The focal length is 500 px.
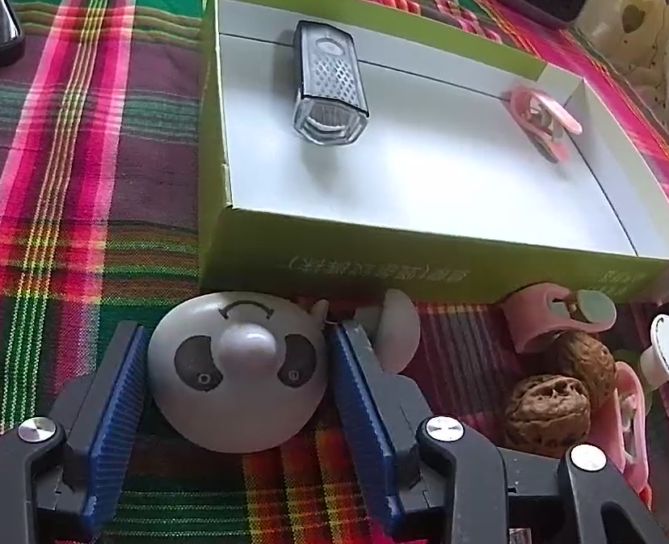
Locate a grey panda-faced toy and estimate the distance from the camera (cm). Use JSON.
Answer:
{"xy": [240, 375], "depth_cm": 10.8}

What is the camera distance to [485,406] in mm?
156

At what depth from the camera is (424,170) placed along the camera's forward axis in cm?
20.9

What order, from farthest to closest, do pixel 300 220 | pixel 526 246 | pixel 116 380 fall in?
pixel 526 246
pixel 300 220
pixel 116 380

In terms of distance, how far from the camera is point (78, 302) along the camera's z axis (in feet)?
0.401

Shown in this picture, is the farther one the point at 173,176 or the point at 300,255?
the point at 173,176

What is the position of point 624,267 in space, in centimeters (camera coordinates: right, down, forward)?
(12.0, 0.2, 18.0)

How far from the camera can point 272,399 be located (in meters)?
0.112

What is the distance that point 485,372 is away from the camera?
0.538 feet

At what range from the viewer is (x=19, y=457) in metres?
0.065

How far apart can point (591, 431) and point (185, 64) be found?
21.9 centimetres

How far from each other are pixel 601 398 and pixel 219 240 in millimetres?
135

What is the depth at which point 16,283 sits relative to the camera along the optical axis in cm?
11.7

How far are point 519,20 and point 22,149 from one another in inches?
18.35

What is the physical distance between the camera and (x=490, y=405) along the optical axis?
157mm

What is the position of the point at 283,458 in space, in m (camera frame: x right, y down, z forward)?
(-0.012, 0.049, 0.123)

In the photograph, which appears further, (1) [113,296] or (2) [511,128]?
(2) [511,128]

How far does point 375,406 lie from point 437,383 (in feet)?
0.225
